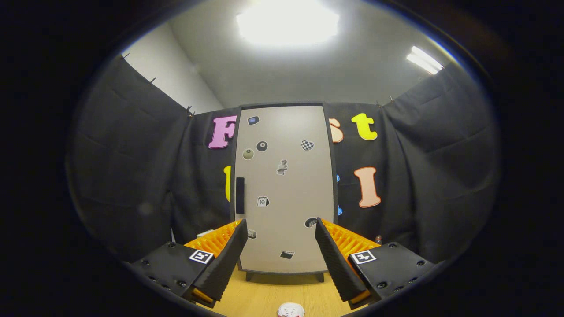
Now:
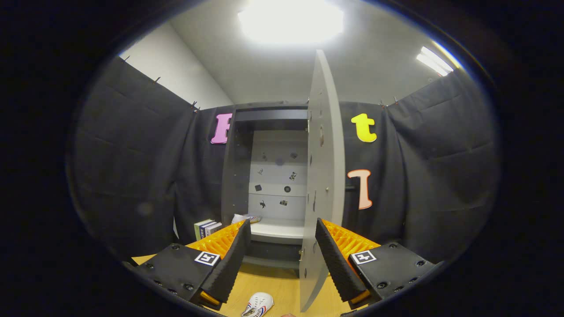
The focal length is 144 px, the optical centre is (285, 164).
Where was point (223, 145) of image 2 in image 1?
[222, 150]
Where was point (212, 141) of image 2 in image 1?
[210, 145]
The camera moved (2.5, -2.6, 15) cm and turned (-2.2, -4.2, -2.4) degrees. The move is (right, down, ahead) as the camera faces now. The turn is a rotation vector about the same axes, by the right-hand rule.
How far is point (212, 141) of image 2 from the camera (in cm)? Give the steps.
Match in image 1: (210, 145)
Lens distortion: too large to triangulate
Estimated depth ≈ 102.6 cm
